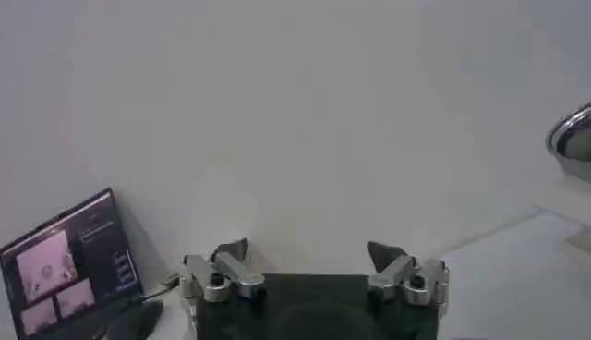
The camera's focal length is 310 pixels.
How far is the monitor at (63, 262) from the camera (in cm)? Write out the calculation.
True size ~ 25.0 cm
Edges: (46, 222), (86, 314)
Apparent size = sqrt((86 - 46)**2 + (314 - 222)**2) = 100 px
Depth = focal length * true size / apparent size = 310 * 25.0 / 100 = 77.5 cm
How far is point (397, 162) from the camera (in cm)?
60.8
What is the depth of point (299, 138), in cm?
62.7
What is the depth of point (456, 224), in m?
0.615
